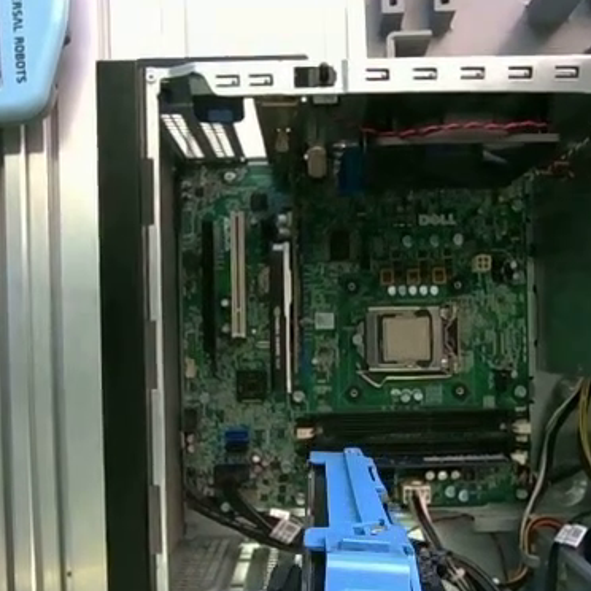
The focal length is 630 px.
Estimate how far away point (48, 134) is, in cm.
45.5
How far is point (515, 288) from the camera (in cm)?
44.4
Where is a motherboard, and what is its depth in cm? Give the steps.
Pixel: (361, 315)
Edges: (183, 335), (528, 335)
Size in pixels = 528 - 183 = 345 px
True size ≈ 24.2 cm
Depth = focal length · true size / size in pixels = 630 · 24.2 / 345 = 44.2 cm
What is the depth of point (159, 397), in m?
0.290
